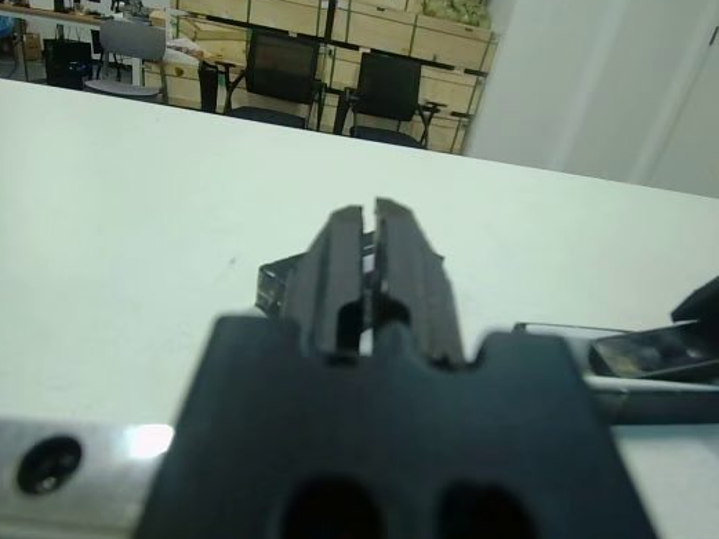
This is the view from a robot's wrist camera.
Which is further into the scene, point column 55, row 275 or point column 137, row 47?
point column 137, row 47
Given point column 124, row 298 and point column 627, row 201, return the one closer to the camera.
point column 124, row 298
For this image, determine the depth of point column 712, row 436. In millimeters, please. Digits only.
204
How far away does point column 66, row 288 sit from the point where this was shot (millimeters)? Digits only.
208
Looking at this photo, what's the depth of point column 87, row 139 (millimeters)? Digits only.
407
